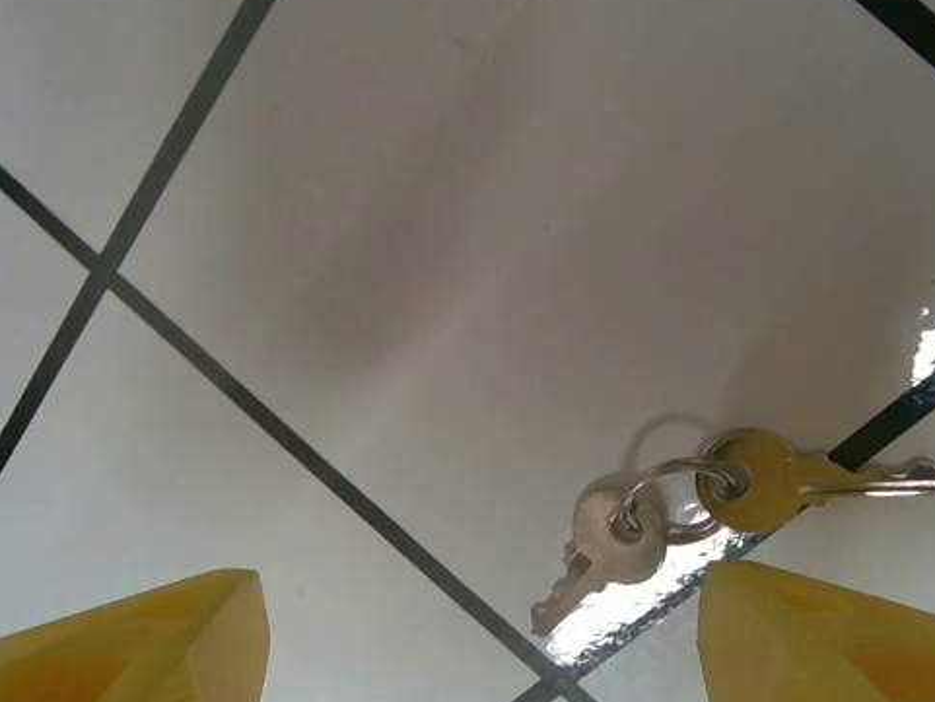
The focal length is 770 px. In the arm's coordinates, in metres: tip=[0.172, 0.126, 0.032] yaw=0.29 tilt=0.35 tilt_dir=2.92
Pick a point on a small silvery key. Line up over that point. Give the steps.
Small silvery key: at (757, 483)
Spot straight below the gripper: (528, 505)
Error right in the picture ≈ 0.031 m
Error up in the picture ≈ 0.009 m
Picture right, in the arm's axes = (cos(yaw), sin(yaw)) = (cos(0.29), sin(0.29)) = (0.958, 0.286)
Picture up, in the arm's axes = (-sin(yaw), cos(yaw)) = (-0.286, 0.958)
Move = error right × picture right + error up × picture up = 0.031 × (0.958, 0.286) + 0.009 × (-0.286, 0.958) = (0.027, 0.017) m
Goal = tip + move = (0.172, 0.126) + (0.027, 0.017) = (0.199, 0.143) m
Distance to move = √(0.027² + 0.017²) = 0.032 m
Lined up already (within 0.02 m)? 0.032 ≥ 0.02, so no
